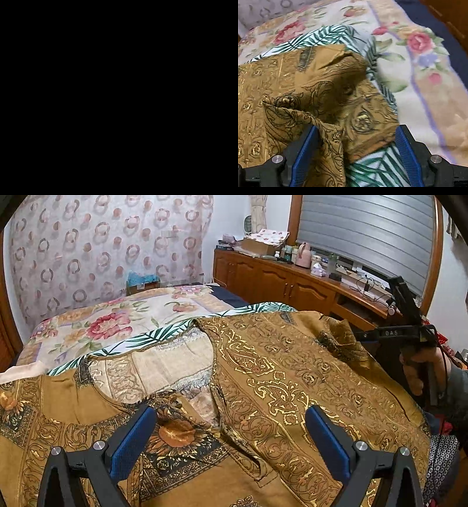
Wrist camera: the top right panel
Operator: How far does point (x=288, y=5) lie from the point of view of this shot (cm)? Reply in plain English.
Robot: From where the picture was taken, point (x=288, y=5) is about 166.9 centimeters away.
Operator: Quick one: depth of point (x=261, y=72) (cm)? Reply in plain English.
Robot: In this image, the depth of point (x=261, y=72) is roughly 24.6 centimeters.
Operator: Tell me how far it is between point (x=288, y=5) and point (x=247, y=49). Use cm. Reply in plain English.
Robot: The direct distance between point (x=288, y=5) and point (x=247, y=49) works out to 102.5 centimeters.
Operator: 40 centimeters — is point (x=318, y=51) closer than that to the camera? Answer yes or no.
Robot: Yes
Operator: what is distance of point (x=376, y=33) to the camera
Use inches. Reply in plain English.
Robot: From where the picture was taken, point (x=376, y=33) is about 26.9 inches away.
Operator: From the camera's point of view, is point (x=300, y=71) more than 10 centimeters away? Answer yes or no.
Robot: Yes
